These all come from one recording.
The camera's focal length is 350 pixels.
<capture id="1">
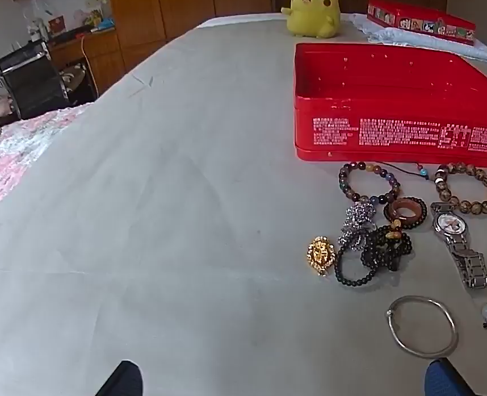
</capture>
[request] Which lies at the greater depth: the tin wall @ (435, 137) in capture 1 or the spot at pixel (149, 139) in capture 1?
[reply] The spot at pixel (149, 139) in capture 1.
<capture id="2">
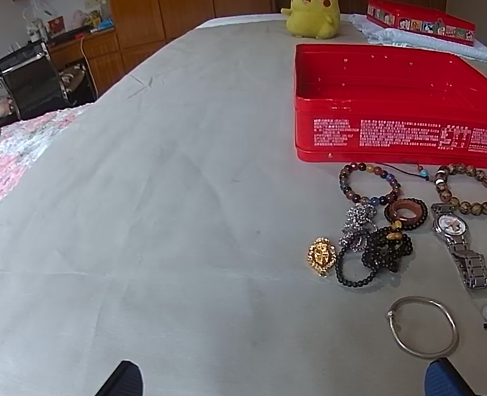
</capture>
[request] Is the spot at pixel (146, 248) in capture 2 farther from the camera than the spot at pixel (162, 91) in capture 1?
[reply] No.
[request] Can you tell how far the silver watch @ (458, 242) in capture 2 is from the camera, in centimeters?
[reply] 22.9 cm.
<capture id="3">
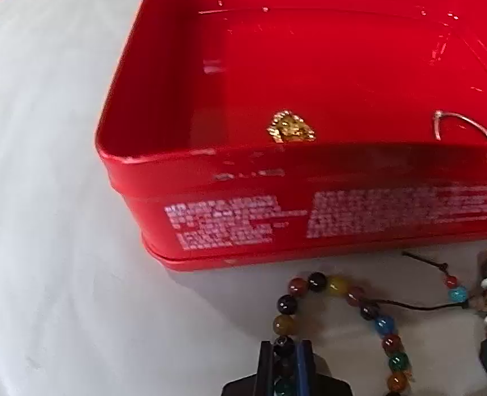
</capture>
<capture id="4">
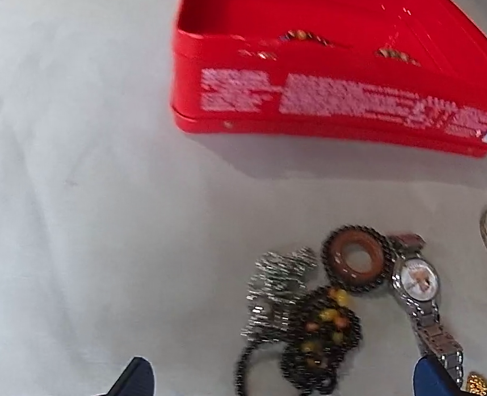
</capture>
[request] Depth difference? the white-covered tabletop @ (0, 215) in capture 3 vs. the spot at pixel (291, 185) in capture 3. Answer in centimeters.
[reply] 5.3 cm.
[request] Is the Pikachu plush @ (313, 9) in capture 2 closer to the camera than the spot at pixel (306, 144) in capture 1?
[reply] No.
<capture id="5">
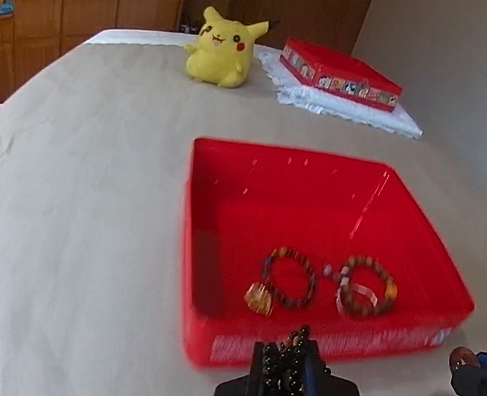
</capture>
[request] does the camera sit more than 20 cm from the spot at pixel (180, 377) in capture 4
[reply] No.
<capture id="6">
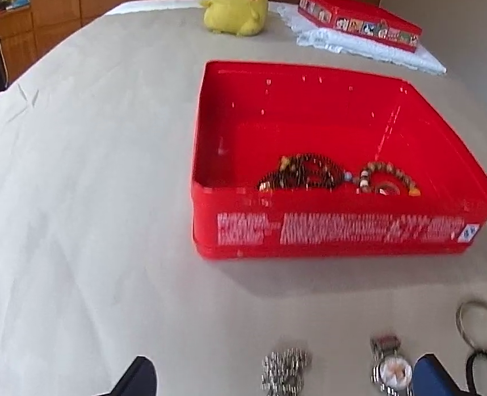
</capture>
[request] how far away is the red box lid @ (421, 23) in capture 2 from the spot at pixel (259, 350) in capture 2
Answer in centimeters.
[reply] 86.7 cm.
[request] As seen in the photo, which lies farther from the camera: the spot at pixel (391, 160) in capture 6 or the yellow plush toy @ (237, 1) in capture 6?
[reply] The yellow plush toy @ (237, 1) in capture 6.
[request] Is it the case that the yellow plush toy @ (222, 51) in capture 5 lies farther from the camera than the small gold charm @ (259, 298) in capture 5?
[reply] Yes.
